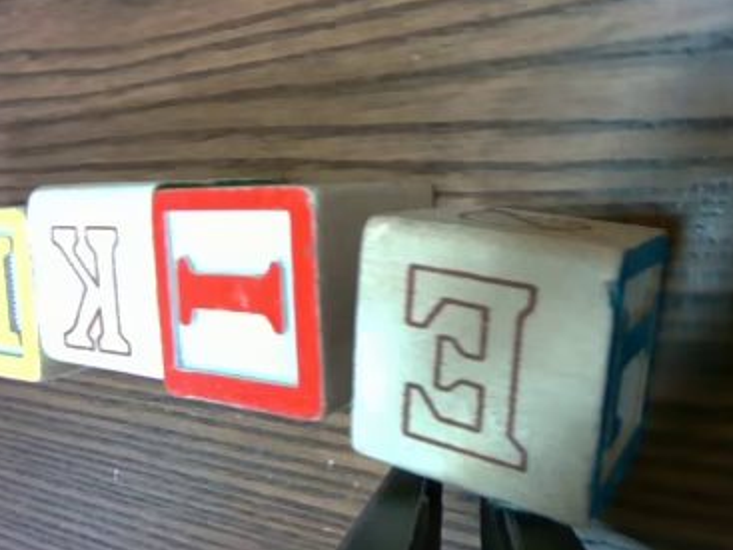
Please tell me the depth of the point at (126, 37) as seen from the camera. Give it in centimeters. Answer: 14.1 centimeters
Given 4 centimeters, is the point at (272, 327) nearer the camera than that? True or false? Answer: false
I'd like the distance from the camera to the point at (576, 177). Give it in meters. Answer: 0.091 meters
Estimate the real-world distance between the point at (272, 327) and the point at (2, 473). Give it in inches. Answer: 5.6 inches
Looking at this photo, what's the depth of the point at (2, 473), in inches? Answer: 7.5 inches
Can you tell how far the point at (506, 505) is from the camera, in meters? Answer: 0.072 meters
